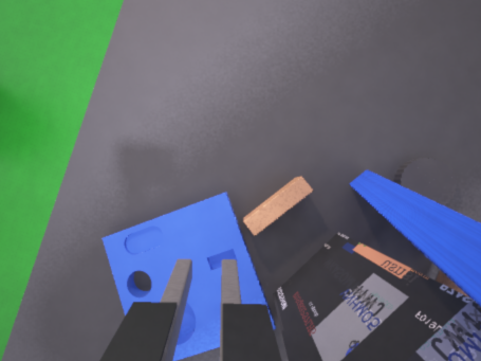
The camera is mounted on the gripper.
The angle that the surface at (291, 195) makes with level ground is 1 deg.
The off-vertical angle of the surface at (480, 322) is 90 deg.
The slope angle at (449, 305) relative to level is 90 deg.
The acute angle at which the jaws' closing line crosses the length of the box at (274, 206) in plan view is 39 deg.
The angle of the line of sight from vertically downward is 2 deg.
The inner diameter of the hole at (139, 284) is 3.2 centimeters.
